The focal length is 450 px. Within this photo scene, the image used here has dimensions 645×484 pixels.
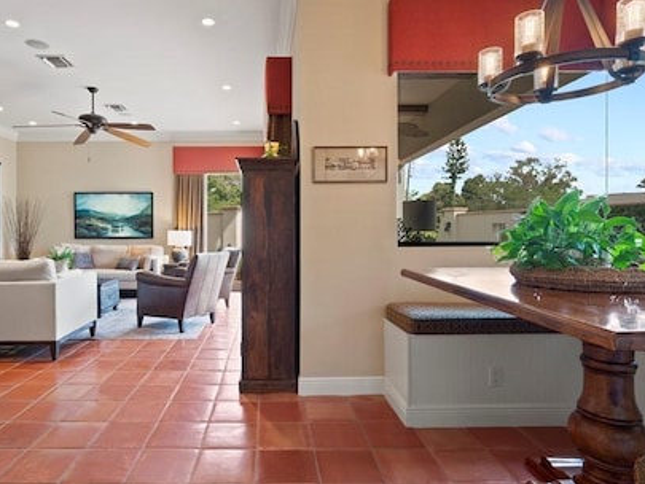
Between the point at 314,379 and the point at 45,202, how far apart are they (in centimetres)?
732

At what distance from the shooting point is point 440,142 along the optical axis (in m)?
3.35

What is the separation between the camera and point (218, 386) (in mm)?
3212

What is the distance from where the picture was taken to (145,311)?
16.3 feet

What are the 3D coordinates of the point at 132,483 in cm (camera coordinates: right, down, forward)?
(-83, 105, 191)

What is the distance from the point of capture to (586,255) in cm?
188

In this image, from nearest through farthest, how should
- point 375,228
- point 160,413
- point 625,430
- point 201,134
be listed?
point 625,430
point 160,413
point 375,228
point 201,134

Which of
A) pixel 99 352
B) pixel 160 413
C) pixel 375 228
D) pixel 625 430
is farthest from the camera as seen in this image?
pixel 99 352

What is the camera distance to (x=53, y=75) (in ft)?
16.9

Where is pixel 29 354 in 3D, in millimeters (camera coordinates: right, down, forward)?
(-2656, 1015, 3818)

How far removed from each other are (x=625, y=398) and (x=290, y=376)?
1.94 metres

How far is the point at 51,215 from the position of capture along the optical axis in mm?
8045

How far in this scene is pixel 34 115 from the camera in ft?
22.5

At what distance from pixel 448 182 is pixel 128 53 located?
11.7ft

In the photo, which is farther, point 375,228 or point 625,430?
point 375,228

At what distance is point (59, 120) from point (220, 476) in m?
7.20

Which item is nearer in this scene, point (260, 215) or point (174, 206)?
point (260, 215)

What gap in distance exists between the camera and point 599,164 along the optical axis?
3.32 m

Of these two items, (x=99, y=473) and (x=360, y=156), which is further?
(x=360, y=156)

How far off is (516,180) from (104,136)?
7294 millimetres

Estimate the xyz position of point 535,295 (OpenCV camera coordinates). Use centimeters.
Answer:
(72, 18, 168)

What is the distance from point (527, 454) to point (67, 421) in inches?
97.9

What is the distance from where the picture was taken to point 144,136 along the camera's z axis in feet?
26.6
